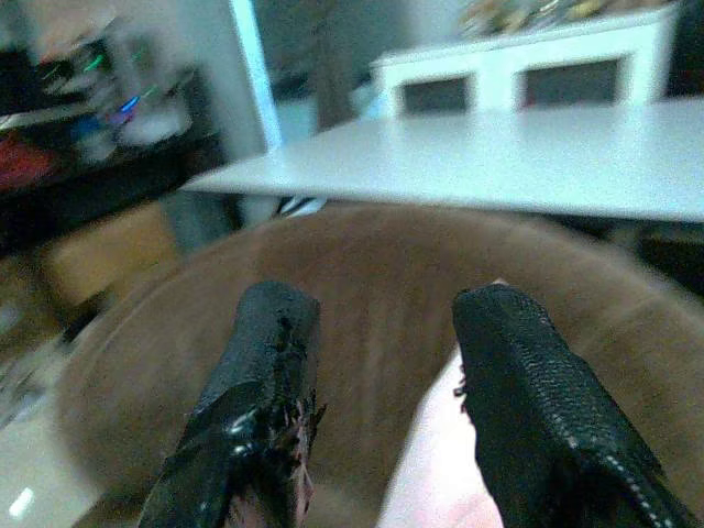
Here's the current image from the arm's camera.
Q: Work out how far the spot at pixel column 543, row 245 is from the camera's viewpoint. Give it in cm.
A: Approximately 45 cm.
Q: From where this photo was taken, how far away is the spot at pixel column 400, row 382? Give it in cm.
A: Approximately 50 cm.
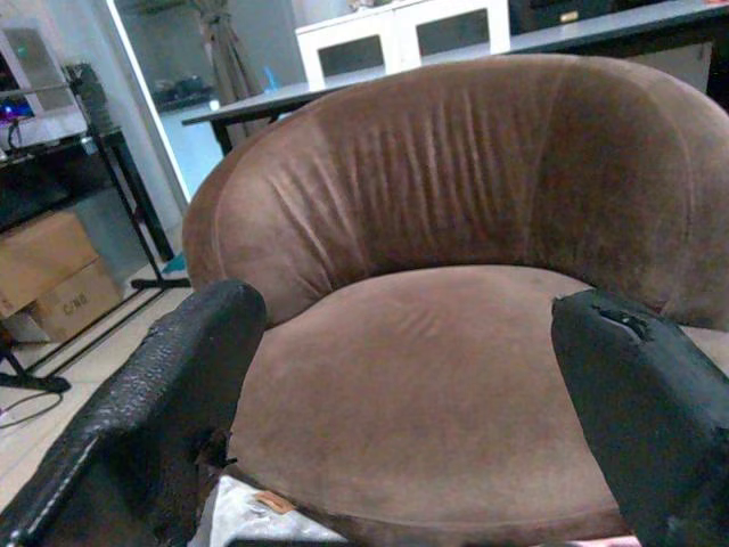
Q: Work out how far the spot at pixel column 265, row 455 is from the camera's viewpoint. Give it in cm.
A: Approximately 55 cm.
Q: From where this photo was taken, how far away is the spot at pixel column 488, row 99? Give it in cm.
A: Approximately 80 cm.
